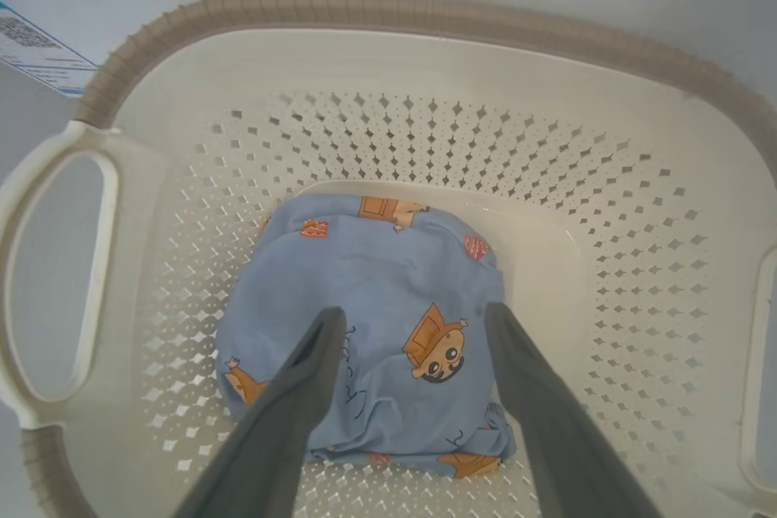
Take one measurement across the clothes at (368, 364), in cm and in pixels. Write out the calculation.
True size ≈ 15.1 cm
Edges: (356, 464), (390, 198)
Size in pixels = √((390 - 356)² + (464 - 198)²) = 268 px
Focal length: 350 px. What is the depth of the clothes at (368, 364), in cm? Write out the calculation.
Depth = focal length · true size / size in pixels = 350 · 15.1 / 268 = 19.7 cm
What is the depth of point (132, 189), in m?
0.144
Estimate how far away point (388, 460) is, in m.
0.190
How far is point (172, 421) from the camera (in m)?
0.165
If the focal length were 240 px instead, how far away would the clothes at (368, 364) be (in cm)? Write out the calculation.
Depth = focal length · true size / size in pixels = 240 · 15.1 / 268 = 13.5 cm
